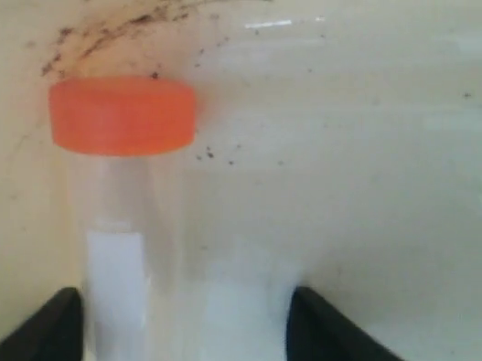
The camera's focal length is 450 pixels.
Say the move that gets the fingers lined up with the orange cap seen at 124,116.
The alignment correction needed for the orange cap seen at 124,116 in the tool frame is 1.2 cm to the left and 5.7 cm up.
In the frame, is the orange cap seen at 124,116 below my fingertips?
No.
